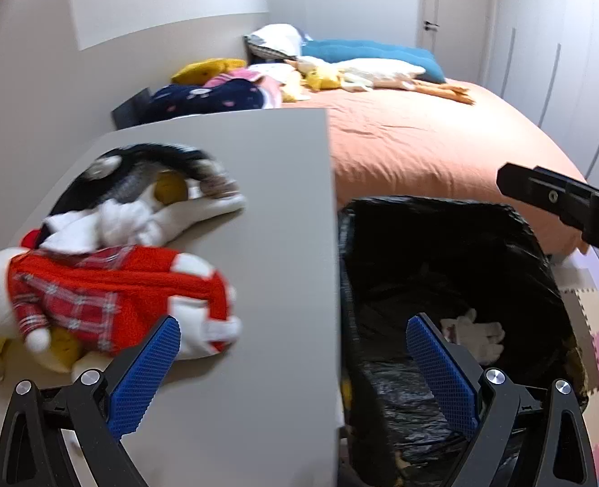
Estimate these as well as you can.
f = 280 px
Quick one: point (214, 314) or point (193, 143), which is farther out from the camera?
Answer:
point (193, 143)
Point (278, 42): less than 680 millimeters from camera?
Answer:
No
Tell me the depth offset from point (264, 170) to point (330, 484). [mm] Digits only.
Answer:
-207
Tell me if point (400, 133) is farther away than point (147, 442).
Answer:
Yes
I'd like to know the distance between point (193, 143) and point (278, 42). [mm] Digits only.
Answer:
1654
